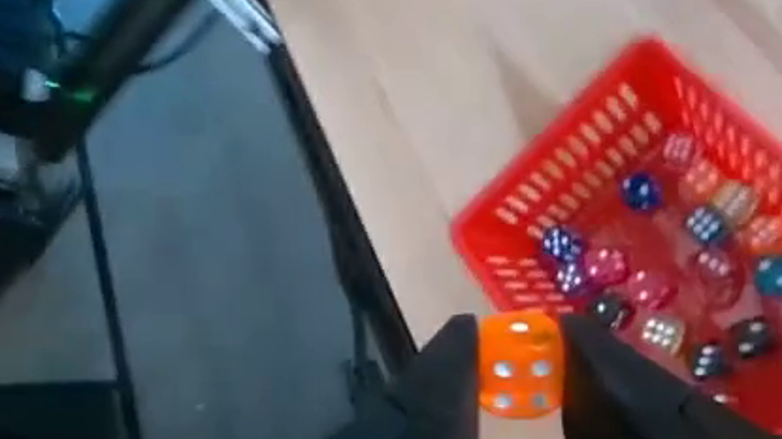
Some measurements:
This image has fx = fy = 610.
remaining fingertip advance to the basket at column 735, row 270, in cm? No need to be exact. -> About 13 cm along the axis.
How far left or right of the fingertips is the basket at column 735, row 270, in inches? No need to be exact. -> Approximately 4 in to the right.
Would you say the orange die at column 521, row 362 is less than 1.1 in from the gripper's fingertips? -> yes
